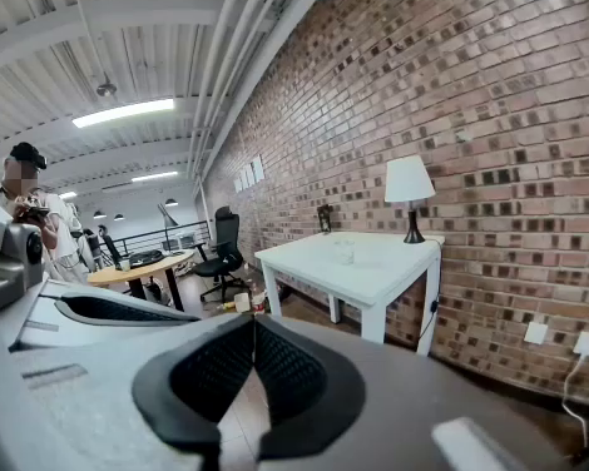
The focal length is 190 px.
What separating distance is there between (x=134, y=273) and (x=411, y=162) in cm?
174.0

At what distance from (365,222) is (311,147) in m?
0.698

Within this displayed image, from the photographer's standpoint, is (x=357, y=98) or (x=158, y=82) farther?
(x=158, y=82)

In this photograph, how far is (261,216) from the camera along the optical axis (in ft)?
8.126

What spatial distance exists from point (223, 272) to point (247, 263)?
1.315m

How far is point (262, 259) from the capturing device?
1100mm

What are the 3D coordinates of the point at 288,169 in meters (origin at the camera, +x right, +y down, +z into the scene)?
(-0.040, -0.611, 1.703)

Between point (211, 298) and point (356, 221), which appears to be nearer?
point (356, 221)

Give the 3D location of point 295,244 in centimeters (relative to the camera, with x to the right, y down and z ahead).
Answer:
(0.5, 5.9, 120.0)

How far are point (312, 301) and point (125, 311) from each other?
1961 mm

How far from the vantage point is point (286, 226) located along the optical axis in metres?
1.992

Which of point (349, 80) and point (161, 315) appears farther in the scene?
point (349, 80)

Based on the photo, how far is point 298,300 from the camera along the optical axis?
206.5 centimetres

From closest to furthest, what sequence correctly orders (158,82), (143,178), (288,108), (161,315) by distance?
(161,315) → (288,108) → (158,82) → (143,178)

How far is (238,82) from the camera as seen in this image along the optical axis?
2030 mm

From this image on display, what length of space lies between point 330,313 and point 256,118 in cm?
222.6

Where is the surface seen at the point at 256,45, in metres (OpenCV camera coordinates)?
(-0.306, -2.043, 1.448)

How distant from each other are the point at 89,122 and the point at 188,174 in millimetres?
3563

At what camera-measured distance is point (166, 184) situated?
171.18 inches

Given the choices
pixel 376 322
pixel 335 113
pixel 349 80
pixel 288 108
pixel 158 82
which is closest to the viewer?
pixel 376 322

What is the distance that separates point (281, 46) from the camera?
1.242m

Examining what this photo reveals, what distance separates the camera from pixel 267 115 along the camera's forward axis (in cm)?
174.8

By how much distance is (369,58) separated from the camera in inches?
30.88
